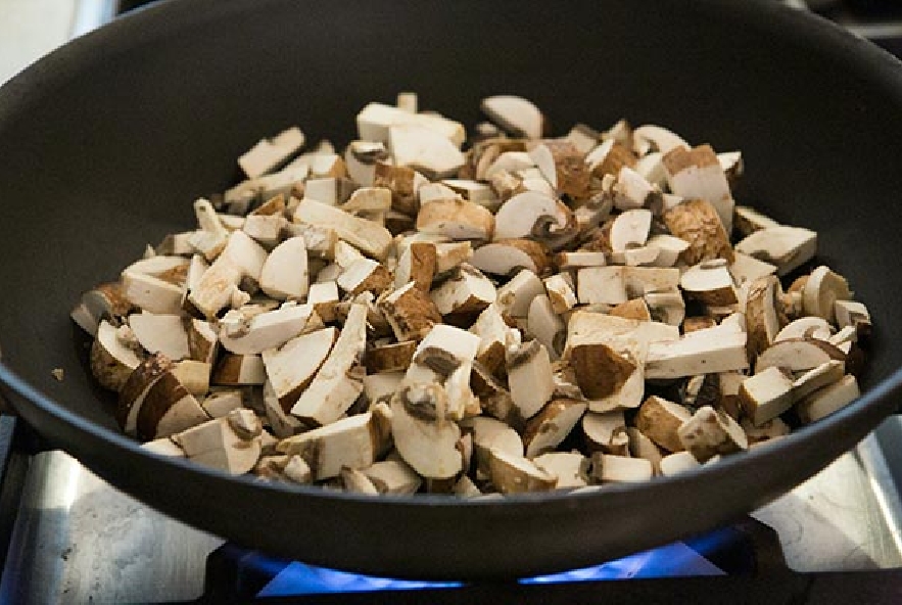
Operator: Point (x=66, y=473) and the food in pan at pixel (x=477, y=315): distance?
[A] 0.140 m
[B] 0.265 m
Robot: A
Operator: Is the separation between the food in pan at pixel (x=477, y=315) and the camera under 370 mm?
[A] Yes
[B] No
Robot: B
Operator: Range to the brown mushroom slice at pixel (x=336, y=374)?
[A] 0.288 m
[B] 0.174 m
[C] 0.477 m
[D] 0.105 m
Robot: C
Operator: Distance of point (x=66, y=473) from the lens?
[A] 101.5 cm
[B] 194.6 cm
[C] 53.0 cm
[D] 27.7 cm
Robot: C
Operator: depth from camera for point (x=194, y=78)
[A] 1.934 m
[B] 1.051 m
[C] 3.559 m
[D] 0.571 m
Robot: D
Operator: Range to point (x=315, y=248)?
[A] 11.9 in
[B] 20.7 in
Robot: B
